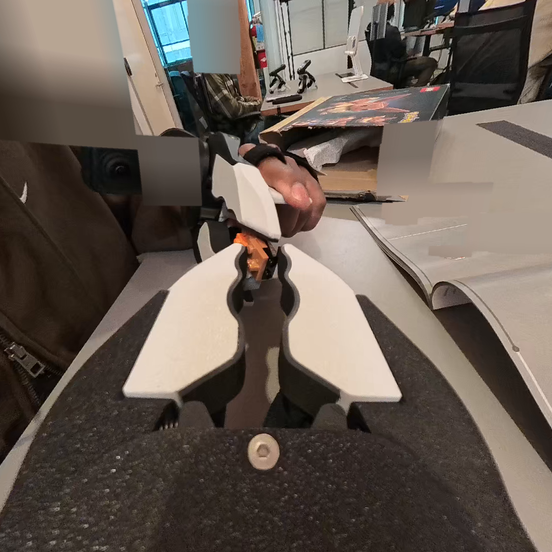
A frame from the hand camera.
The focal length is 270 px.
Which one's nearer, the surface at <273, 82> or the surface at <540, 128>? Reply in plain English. The surface at <540, 128> is in front.
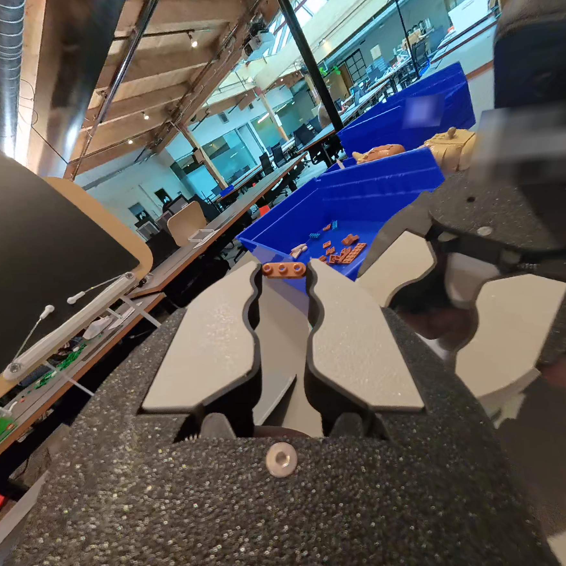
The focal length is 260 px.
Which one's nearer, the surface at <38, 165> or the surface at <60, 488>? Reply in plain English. The surface at <60, 488> is in front.
